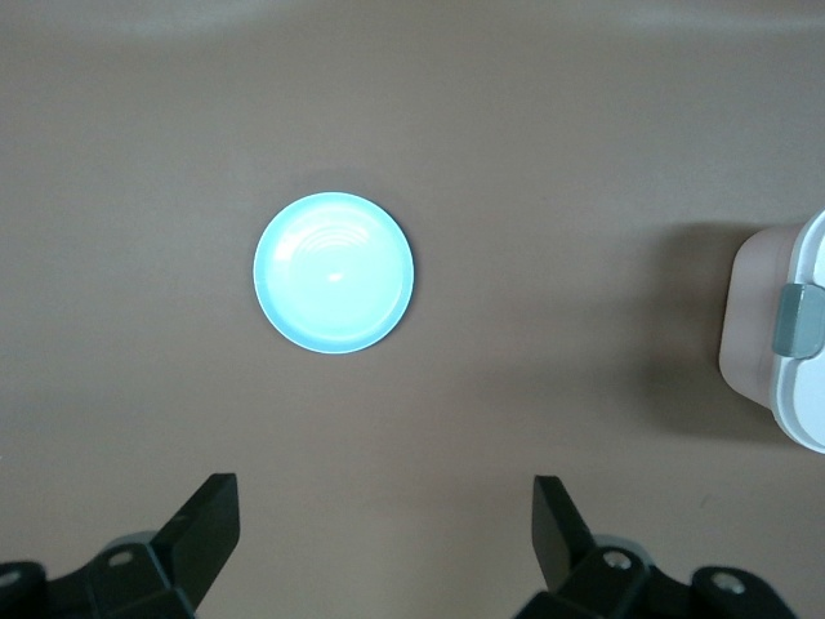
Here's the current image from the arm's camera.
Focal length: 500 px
Tell me the sideways distance I'd have to cover to line up with the box at (789,338).
A. right by 33.6 cm B. left by 33.6 cm
A. right by 33.6 cm
How far is it, along the gripper's heading, from the fingertips to the box at (789,338)?
A. 27.2 cm B. 13.2 cm
A. 27.2 cm
Please tell me how far I should go up or down in the tool frame to center on the box at (789,338).
Up by 1.8 cm.
